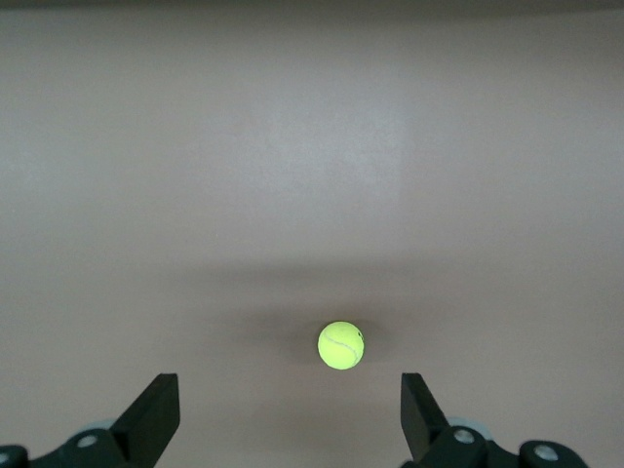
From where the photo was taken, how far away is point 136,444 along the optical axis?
0.374 feet

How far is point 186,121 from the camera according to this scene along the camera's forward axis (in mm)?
464

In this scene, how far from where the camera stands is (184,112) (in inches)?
18.20

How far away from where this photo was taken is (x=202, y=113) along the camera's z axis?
0.462 metres
